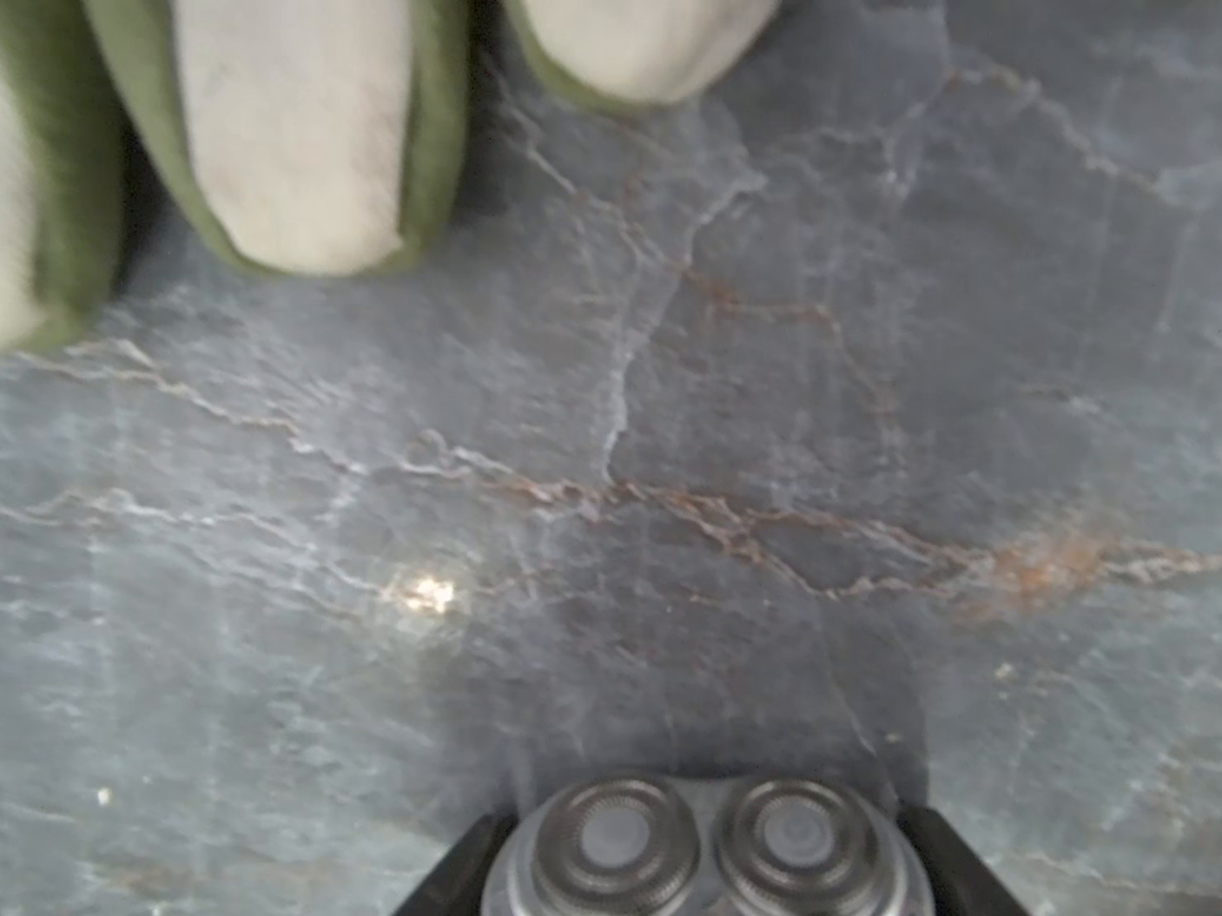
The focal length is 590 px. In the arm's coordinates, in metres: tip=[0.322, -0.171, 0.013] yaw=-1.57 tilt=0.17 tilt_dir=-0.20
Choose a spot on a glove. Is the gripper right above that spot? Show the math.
Glove: pixel (304, 136)
Where the gripper would land: (693, 840)
Gap right in the picture ~ -0.037 m
Gap up in the picture ~ 0.092 m
Picture right, in the arm's axes = (cos(yaw), sin(yaw)) = (cos(-1.57), sin(-1.57)) = (0.001, -1.000)
Picture up, in the arm's axes = (-sin(yaw), cos(yaw)) = (1.000, 0.001)
Move = gap right * picture right + gap up * picture up = -0.037 * (0.001, -1.000) + 0.092 * (1.000, 0.001) = (0.092, 0.037) m
New position = tip + move = (0.322, -0.171) + (0.092, 0.037) = (0.414, -0.134) m
Distance to move = sqrt(0.092**2 + 0.037**2) = 0.099 m
Lined up (within 0.02 m)? 0.099 >= 0.02, so no
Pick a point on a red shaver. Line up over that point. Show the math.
Red shaver: pixel (706, 901)
Where the gripper would land: (693, 840)
Gap right in the picture ~ 0.001 m
Gap up in the picture ~ 0.015 m (measured in the arm's xy plane; from this camera angle, the point appears below the landing spot)
Picture right, in the arm's axes = (cos(yaw), sin(yaw)) = (cos(-1.57), sin(-1.57)) = (0.001, -1.000)
Picture up, in the arm's axes = (-sin(yaw), cos(yaw)) = (1.000, 0.001)
Move = gap right * picture right + gap up * picture up = 0.001 * (0.001, -1.000) + 0.015 * (1.000, 0.001) = (0.015, -0.001) m
New position = tip + move = (0.322, -0.171) + (0.015, -0.001) = (0.337, -0.172) m
Distance to move = sqrt(0.015**2 + (-0.001)**2) = 0.015 m
Already lined up (within 0.02 m)? 0.015 < 0.02, so yes
